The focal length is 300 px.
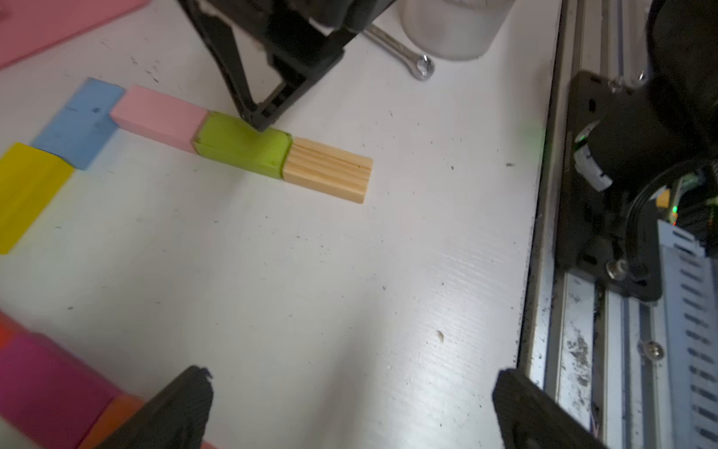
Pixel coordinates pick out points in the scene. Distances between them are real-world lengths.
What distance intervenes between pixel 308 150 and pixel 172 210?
0.097m

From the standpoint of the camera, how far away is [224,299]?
0.177 meters

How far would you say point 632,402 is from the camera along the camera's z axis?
18.4cm

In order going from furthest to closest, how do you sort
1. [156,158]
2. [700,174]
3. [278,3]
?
[700,174]
[156,158]
[278,3]

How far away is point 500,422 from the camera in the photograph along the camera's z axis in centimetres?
9.6

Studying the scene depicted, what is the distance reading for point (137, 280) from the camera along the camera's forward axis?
174 millimetres

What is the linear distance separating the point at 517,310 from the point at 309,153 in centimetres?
17.2

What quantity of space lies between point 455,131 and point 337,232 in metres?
0.132

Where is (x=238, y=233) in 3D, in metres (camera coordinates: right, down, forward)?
(-0.079, 0.005, 0.192)

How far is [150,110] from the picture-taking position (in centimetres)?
20.1

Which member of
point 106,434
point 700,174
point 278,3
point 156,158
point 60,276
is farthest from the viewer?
point 700,174

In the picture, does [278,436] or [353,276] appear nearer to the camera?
[278,436]

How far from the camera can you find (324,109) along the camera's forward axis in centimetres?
23.7

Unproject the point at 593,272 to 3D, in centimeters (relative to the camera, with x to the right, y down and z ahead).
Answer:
(16.0, 3.0, 20.4)

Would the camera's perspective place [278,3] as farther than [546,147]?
No

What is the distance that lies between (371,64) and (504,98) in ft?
0.409

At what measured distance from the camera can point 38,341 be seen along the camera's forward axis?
14.9 centimetres

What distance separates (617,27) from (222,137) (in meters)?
0.433

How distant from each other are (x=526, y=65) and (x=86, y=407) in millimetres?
398

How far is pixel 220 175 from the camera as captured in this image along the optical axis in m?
0.205

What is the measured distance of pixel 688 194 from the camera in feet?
0.775

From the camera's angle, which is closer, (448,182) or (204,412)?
(204,412)

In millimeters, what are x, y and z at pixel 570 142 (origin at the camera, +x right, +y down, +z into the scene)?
(178, -65, 249)
